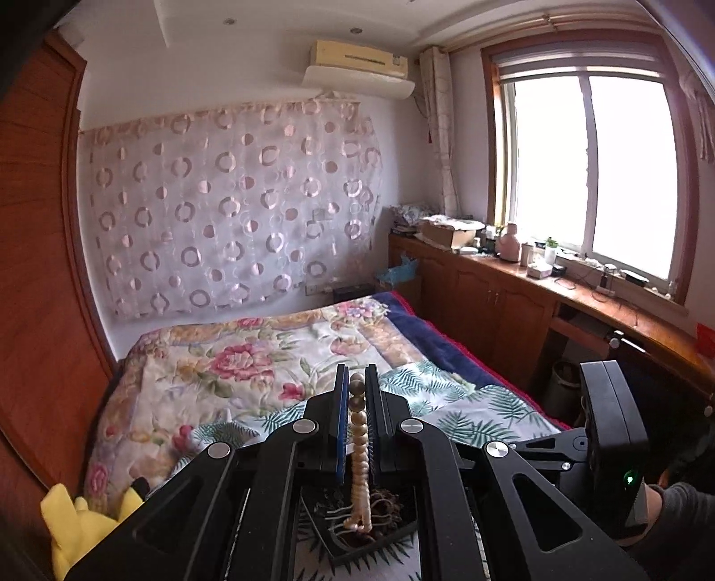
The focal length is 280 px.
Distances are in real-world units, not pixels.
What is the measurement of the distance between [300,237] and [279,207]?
0.290m

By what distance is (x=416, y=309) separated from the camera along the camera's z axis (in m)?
2.027

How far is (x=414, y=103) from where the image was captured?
192.7 cm

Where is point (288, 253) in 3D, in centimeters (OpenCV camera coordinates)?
(-51.9, -38.0, 199.6)

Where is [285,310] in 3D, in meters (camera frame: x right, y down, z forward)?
(-0.575, 0.052, 2.151)

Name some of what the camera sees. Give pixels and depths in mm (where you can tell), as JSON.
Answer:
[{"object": "tray", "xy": [358, 543]}, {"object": "white pearl necklace", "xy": [360, 452]}, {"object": "cluttered wooden counter", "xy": [559, 277], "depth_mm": 1260}]

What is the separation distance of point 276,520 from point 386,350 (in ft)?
3.641

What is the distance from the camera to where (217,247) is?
68.51 inches

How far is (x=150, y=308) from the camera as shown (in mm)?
1634

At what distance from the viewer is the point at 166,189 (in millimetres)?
1417

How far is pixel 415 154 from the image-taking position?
2.114 metres

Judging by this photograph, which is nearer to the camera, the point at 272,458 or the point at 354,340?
the point at 272,458

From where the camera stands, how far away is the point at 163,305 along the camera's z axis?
1679 mm

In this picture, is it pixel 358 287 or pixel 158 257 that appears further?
pixel 358 287

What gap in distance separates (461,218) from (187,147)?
2097 mm

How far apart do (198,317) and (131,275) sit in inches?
25.19

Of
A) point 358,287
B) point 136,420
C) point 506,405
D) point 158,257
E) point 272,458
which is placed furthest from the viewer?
point 358,287

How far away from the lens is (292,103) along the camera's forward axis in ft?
5.140
